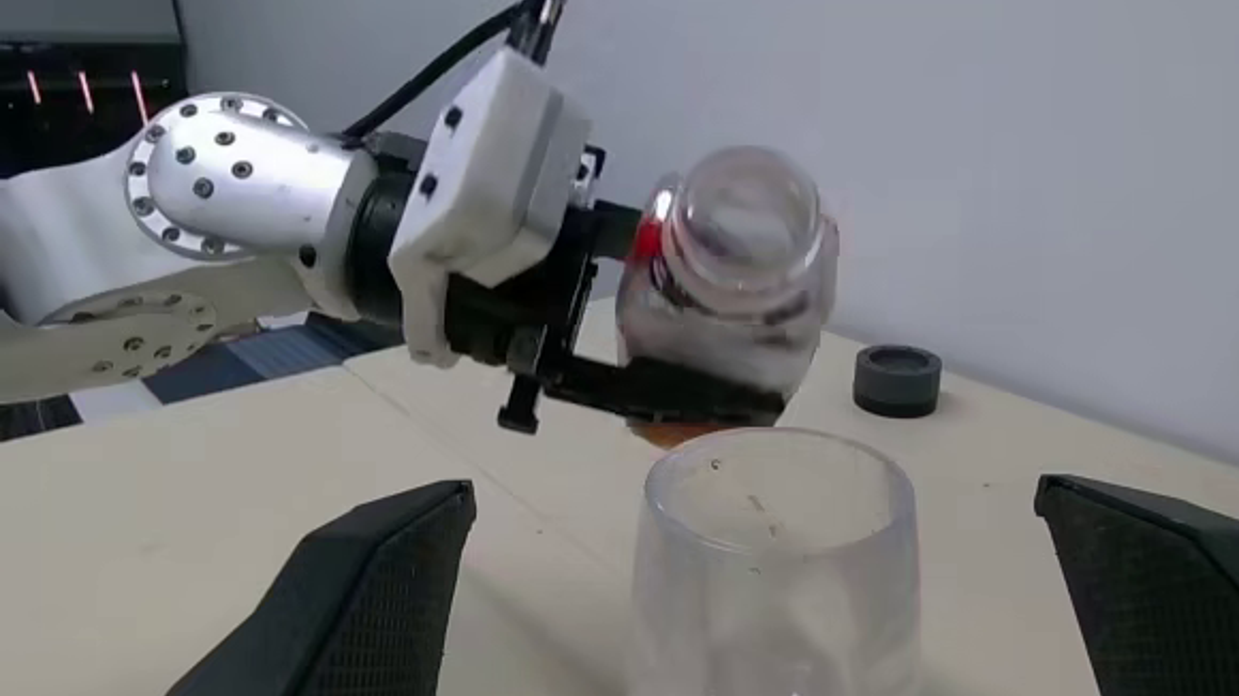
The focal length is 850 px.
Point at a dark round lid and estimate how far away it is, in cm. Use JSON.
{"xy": [898, 374], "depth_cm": 61.8}
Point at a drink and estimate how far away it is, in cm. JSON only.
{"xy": [738, 325], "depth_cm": 23.0}
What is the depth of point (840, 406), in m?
0.645
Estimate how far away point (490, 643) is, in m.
0.389
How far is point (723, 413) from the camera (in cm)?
25.1
